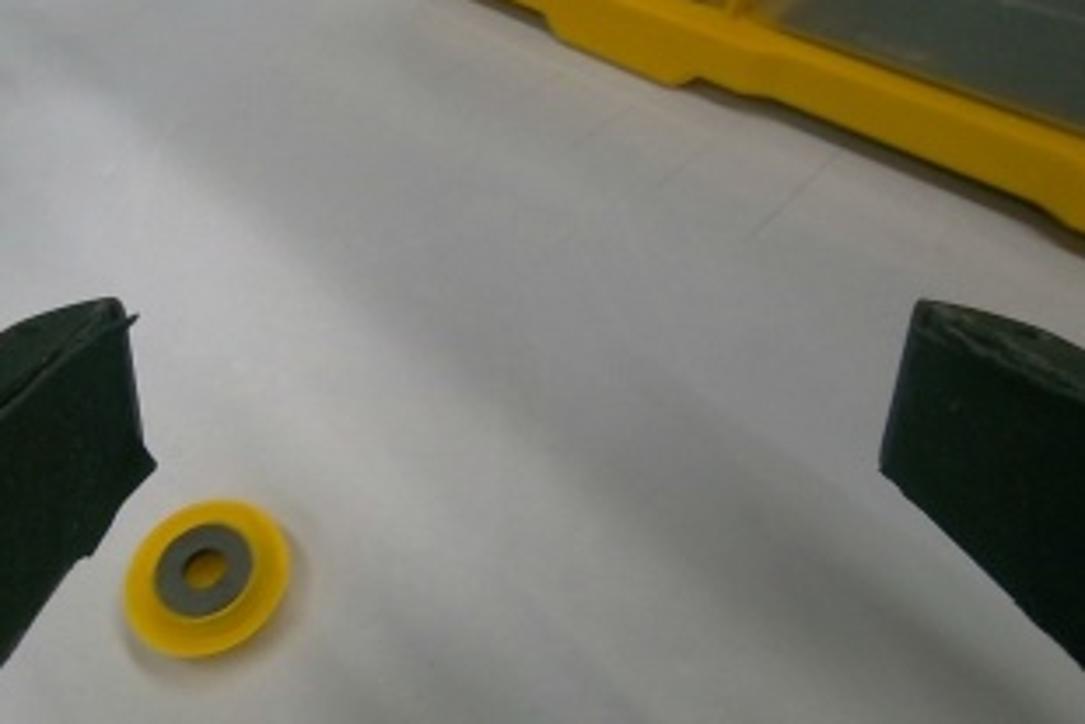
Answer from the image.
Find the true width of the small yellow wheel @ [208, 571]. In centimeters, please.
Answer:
Something like 2.9cm.
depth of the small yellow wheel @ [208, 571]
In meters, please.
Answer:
It's 0.141m away.
